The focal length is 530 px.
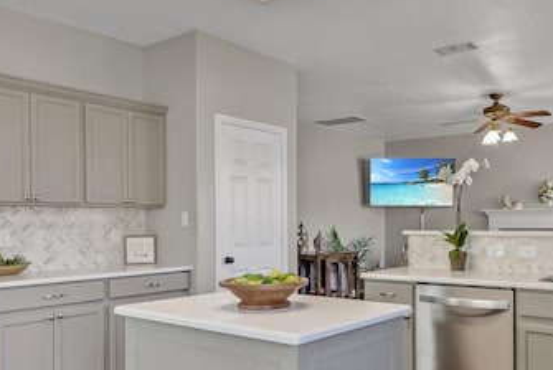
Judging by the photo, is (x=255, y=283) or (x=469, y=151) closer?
(x=255, y=283)

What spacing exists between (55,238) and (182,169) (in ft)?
3.45

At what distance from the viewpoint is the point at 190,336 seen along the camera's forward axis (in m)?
1.90

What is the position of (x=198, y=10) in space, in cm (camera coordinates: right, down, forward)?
(-50, -116, 385)

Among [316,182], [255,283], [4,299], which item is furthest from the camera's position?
[316,182]

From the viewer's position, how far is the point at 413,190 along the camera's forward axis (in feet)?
27.1

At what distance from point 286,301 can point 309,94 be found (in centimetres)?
427

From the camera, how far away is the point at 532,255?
3248mm

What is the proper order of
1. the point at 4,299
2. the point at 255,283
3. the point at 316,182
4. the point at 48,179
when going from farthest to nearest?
the point at 316,182, the point at 48,179, the point at 4,299, the point at 255,283

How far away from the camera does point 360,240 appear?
853cm

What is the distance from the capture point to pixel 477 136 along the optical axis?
808 cm

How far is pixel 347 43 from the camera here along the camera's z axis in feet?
14.2

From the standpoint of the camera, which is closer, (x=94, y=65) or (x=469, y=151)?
(x=94, y=65)

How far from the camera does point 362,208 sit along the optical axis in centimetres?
872

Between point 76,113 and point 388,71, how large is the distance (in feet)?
8.90

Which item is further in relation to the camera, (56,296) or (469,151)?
(469,151)

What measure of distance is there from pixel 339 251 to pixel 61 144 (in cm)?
397

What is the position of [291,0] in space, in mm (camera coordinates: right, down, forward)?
(116, -1176, 3586)

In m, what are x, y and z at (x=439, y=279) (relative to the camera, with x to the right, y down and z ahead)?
(1.00, 0.58, 3.11)

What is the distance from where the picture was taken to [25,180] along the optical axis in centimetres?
386

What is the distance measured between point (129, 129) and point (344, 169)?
4.60 metres

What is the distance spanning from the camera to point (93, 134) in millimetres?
4191

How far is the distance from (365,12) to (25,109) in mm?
2363
